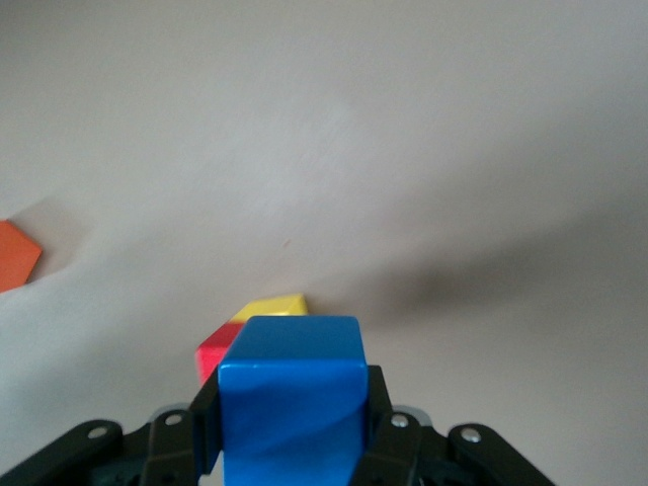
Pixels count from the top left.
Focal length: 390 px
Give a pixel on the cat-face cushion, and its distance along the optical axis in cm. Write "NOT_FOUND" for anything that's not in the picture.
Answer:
NOT_FOUND
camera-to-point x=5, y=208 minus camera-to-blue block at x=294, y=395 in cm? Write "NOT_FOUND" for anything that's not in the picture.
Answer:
around 24.4 cm
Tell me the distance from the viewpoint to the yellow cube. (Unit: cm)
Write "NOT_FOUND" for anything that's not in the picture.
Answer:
around 32.3 cm
